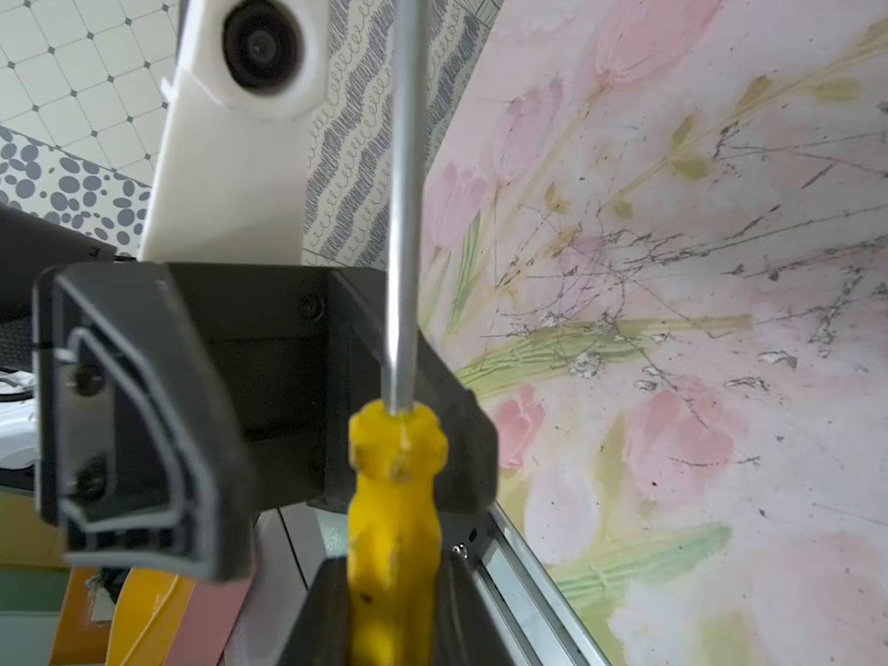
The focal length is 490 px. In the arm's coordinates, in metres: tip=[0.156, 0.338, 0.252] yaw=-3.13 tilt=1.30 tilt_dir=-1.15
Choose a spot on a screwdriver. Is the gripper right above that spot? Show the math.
Screwdriver: at (394, 428)
Where the gripper would land: (857, 635)
Offset right in the picture ≈ 0.026 m, after correcting for the viewing angle (in raw pixels, the point is left of the landing spot)
Offset up in the picture ≈ 0.017 m
Picture right, in the arm's axes = (cos(yaw), sin(yaw)) = (cos(-3.13), sin(-3.13)) = (-1.000, -0.012)
Picture up, in the arm's axes = (-sin(yaw), cos(yaw)) = (0.012, -1.000)
Move = offset right × picture right + offset up × picture up = 0.026 × (-1.000, -0.012) + 0.017 × (0.012, -1.000) = (-0.026, -0.017) m
Goal = tip + move = (0.156, 0.338) + (-0.026, -0.017) = (0.130, 0.321) m
Length of the move = √((-0.026)² + (-0.017)²) = 0.031 m
Lined up (within 0.02 m)? 0.031 ≥ 0.02, so no
